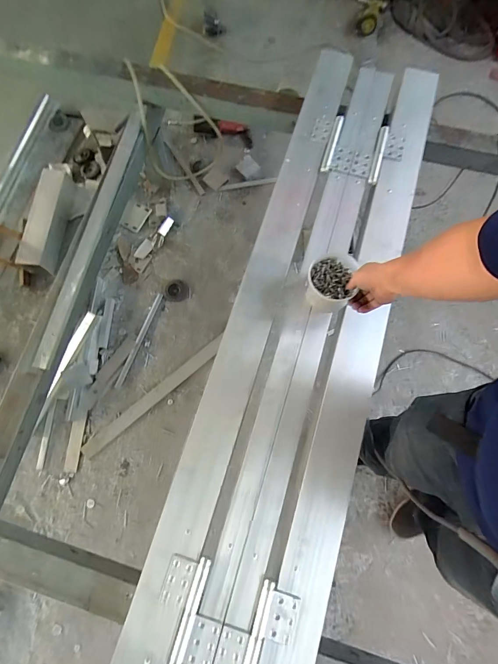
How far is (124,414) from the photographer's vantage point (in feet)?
4.257

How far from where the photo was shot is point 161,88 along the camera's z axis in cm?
110.9

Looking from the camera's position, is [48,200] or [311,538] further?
[48,200]

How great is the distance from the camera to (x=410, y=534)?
44.89 inches

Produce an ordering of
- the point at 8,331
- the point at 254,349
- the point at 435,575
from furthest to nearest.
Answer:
the point at 8,331
the point at 435,575
the point at 254,349

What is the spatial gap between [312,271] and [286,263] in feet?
0.404

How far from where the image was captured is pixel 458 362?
52.77 inches

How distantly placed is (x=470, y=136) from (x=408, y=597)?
1521 millimetres

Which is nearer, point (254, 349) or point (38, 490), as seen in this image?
point (254, 349)

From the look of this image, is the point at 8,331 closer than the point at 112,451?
No

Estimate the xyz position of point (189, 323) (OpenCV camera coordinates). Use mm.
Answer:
(-246, -37, 1400)

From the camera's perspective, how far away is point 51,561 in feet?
2.548

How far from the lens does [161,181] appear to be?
1.571 meters

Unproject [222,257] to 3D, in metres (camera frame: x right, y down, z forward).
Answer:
(-0.115, -0.328, 1.504)

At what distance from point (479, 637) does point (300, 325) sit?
3.781 ft

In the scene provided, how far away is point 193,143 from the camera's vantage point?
1.642 m

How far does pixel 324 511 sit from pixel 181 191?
141.3 centimetres

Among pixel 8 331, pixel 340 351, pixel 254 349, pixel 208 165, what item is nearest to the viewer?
pixel 254 349

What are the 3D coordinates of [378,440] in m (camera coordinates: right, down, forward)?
(0.304, 0.254, 0.798)

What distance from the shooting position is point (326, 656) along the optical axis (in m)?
0.714

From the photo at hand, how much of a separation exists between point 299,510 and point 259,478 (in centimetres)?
10.5

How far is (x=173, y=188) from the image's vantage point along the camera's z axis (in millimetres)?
1572

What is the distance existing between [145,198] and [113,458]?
3.689 feet
